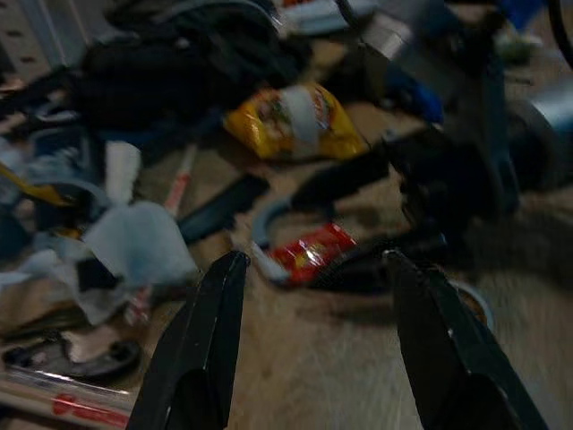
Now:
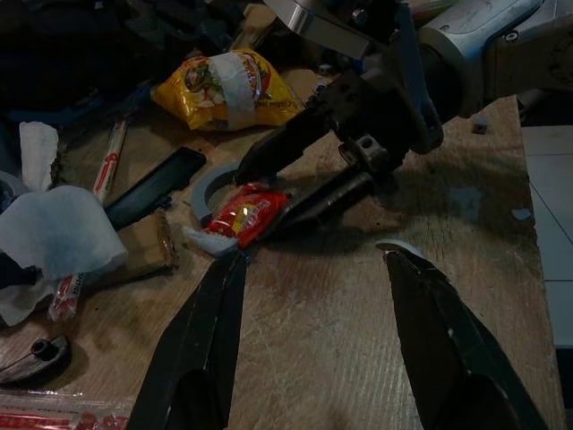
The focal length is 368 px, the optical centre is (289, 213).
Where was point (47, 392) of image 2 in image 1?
[120, 391]
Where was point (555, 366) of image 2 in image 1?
out of view
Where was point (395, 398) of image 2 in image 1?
out of view
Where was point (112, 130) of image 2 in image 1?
[184, 152]
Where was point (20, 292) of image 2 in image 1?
[101, 295]
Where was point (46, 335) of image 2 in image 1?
[119, 338]
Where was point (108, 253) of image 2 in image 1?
[180, 268]
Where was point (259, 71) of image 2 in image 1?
[325, 105]
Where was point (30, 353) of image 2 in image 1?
[107, 352]
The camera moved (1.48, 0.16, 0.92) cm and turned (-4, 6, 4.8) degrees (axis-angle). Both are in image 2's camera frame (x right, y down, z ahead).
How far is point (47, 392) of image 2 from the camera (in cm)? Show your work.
Same point in image 1: (120, 391)
Lens distortion: small
Without the rotation = (120, 391) rotated by (4, -6, -4.8) degrees = (93, 384)
Shift in x = 93 - 47 = 46 px
Pixels from centre = 93 - 289 = -196 px
Depth = (focal length · move right - pixels from centre · move ahead) / shift = (368 · 1.48 - (-196) · 0.92) / 46 = (544.64 - (-180.32)) / 46 = 724.96 / 46 = 15.8 cm
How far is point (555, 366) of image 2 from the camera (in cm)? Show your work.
Same point in image 1: out of view, so can't triangulate
Depth ≈ 17.7 cm
